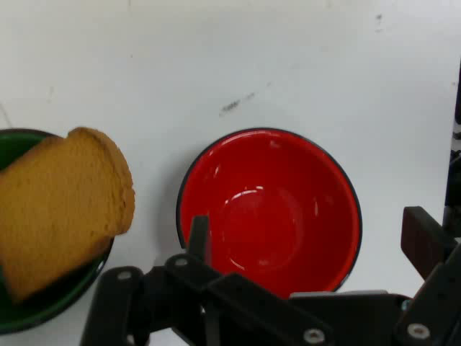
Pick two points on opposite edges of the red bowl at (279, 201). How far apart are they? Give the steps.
True span ≈ 16.2 cm
Edge pixels: (186, 174), (359, 244)
Span in the image = sqrt((359 - 186)^2 + (244 - 174)^2) = 187 px
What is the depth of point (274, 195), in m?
0.428
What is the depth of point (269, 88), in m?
0.484
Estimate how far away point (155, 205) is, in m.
0.421
